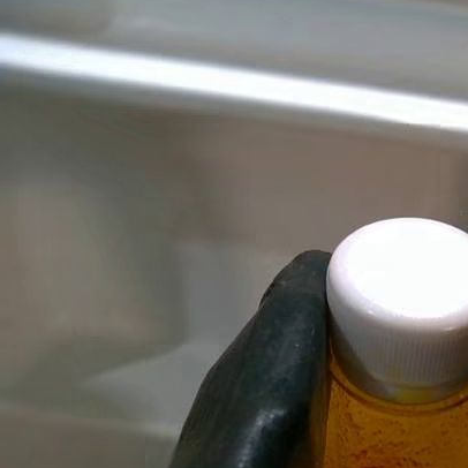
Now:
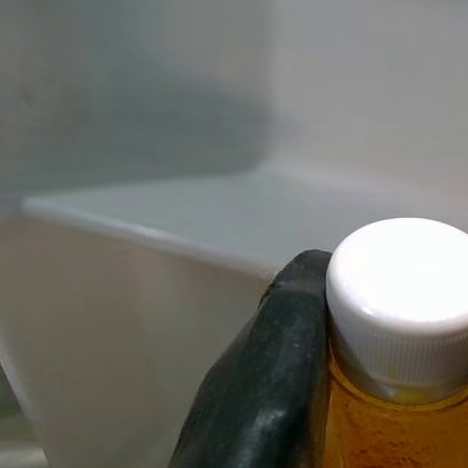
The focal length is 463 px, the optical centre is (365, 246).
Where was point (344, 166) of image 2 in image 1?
hidden
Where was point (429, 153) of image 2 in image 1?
hidden
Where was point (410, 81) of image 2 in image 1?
hidden
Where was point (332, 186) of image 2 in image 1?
hidden
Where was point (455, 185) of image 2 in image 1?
hidden
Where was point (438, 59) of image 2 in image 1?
hidden
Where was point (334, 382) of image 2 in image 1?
on the gripper
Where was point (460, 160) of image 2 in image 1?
hidden
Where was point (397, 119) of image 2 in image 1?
hidden
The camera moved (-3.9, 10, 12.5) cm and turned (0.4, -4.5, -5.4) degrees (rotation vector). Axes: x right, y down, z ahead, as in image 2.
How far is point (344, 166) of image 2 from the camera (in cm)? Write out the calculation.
Match in image 1: hidden, so can't triangulate
Depth ~ 19.3 cm
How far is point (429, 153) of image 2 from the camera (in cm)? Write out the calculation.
Match in image 1: hidden, so can't triangulate
Depth ~ 18.4 cm
